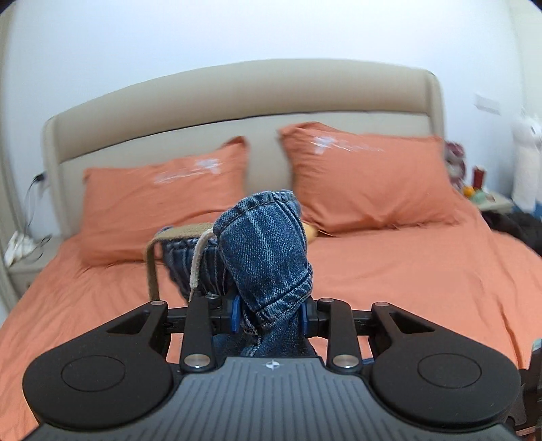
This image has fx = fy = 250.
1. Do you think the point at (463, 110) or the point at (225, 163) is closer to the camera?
the point at (225, 163)
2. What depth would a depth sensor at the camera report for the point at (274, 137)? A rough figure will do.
35 in
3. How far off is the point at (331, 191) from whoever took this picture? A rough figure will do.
31 in
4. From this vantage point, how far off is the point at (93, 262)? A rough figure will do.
28 in
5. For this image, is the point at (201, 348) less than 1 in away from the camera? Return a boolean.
false
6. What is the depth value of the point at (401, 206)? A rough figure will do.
30 in
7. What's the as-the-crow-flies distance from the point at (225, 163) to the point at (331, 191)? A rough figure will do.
14 in
